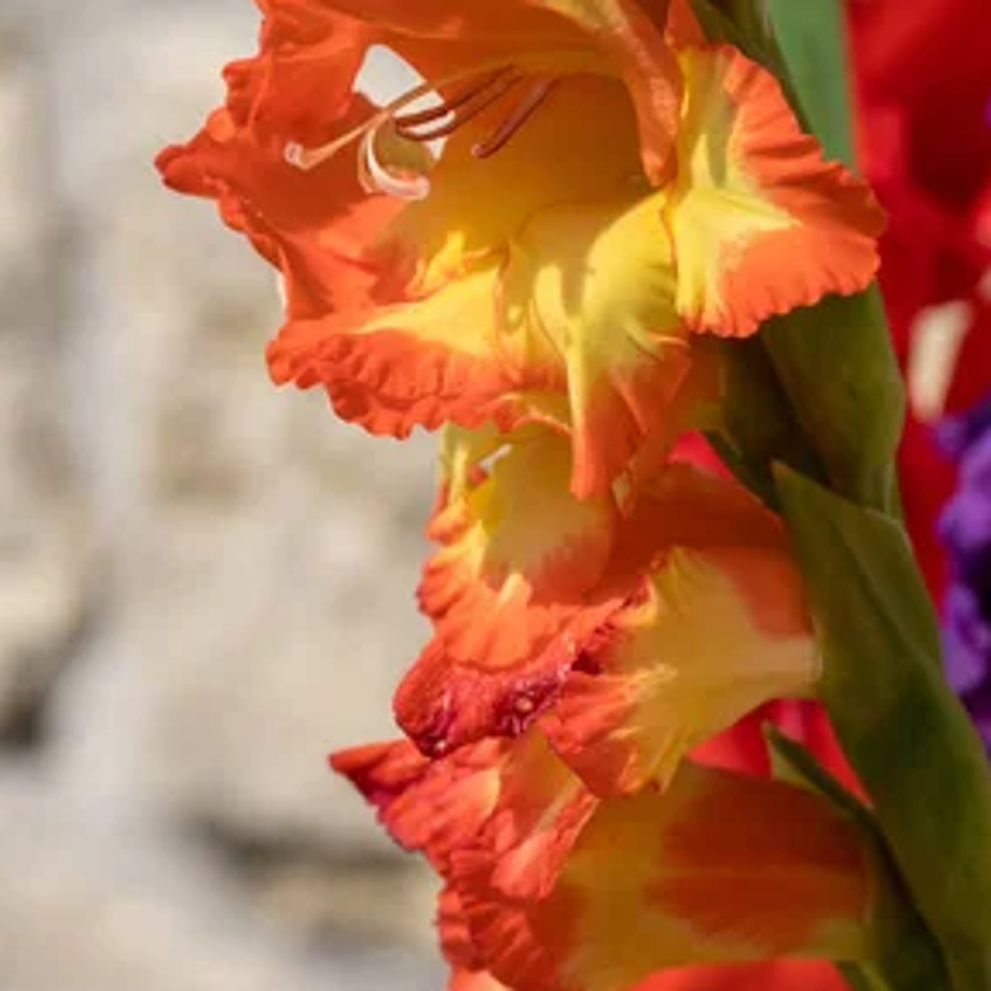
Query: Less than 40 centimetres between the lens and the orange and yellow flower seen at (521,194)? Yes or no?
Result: No
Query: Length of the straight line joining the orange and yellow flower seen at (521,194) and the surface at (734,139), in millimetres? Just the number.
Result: 52
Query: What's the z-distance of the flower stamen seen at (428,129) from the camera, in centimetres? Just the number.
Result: 58.7
